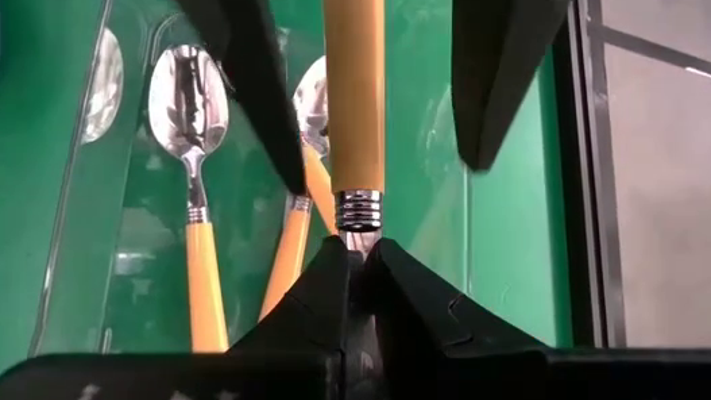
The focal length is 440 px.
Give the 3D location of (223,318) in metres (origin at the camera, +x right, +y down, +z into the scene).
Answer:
(-0.070, 0.062, 0.229)

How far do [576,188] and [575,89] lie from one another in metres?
0.078

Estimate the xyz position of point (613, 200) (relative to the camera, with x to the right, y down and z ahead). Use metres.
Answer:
(0.898, 0.002, 1.592)

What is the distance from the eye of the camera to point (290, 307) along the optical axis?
0.070 m

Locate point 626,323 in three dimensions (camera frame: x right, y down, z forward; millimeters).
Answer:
(907, 414, 1539)

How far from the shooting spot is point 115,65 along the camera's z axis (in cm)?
23.4

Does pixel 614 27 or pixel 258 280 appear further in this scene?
pixel 614 27

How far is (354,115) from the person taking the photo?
10.7 centimetres

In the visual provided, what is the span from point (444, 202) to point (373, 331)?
0.725 feet

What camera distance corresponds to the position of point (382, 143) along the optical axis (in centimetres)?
11.1

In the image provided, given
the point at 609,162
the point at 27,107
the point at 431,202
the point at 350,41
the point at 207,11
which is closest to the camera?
the point at 207,11

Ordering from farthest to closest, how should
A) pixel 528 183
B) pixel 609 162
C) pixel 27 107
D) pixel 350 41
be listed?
pixel 609 162 → pixel 528 183 → pixel 27 107 → pixel 350 41

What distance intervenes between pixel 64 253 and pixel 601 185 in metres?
0.363

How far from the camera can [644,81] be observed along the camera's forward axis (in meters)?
1.750

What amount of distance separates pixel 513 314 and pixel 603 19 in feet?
5.894

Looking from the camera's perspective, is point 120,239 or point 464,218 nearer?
point 120,239

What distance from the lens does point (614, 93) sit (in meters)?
1.672

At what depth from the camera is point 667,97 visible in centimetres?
179.1

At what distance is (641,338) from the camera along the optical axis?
155.7cm

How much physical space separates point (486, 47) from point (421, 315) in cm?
5.7

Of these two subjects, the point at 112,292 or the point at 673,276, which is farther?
the point at 673,276

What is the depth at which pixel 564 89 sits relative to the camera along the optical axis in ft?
1.180

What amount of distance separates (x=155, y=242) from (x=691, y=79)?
89.30 inches
